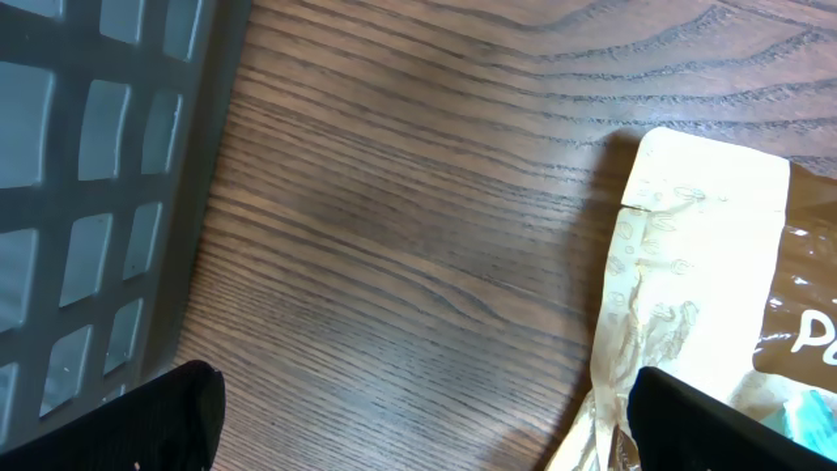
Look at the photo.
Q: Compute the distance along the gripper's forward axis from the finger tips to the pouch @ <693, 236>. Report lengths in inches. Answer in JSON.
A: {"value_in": 1.7}
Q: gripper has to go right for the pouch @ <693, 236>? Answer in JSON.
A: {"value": true}
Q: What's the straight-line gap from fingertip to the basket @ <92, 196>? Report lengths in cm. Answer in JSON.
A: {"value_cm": 9.8}
